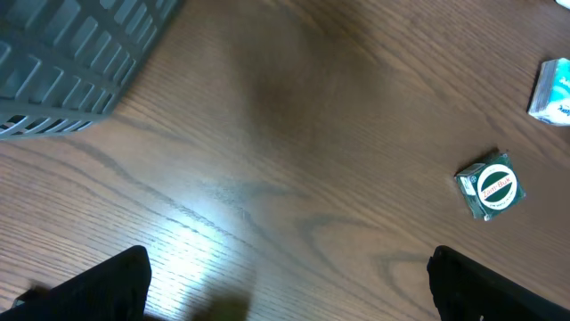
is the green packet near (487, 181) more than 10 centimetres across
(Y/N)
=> N
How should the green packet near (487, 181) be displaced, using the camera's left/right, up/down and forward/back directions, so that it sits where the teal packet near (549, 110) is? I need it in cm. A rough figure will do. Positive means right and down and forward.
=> 8, -9, 1
